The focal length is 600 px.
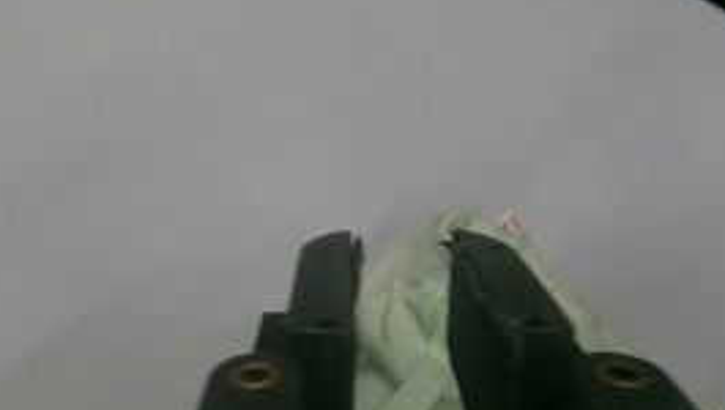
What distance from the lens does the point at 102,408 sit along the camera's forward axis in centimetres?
14.3

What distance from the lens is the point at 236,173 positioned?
202mm

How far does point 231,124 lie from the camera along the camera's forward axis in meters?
0.215

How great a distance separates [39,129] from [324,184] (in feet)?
0.315

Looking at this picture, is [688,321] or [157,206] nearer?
[157,206]

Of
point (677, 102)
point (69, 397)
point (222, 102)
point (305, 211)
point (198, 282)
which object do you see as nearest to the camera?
point (69, 397)

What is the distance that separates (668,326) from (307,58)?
0.555ft

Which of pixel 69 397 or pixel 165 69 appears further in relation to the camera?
pixel 165 69

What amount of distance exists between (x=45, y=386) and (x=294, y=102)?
5.23 inches

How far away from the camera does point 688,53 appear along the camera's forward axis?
0.321 meters

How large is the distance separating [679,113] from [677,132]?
15 mm

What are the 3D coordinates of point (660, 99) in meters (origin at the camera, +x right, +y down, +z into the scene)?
(0.140, -0.049, 0.289)

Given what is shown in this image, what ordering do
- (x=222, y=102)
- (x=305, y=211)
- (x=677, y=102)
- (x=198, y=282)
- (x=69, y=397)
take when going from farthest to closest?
(x=677, y=102) → (x=222, y=102) → (x=305, y=211) → (x=198, y=282) → (x=69, y=397)

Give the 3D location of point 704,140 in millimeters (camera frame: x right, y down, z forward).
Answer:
(155, -29, 276)

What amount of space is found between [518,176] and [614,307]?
0.061 metres

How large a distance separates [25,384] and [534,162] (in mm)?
192

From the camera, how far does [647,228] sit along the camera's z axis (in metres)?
0.232

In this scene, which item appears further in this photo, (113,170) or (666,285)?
(666,285)

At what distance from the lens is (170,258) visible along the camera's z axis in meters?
0.175

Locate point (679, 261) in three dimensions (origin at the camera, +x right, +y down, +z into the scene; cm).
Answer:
(11.9, 2.1, 22.5)

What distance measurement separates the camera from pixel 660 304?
0.686ft

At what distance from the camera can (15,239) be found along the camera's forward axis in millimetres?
167

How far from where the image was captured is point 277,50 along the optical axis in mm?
248
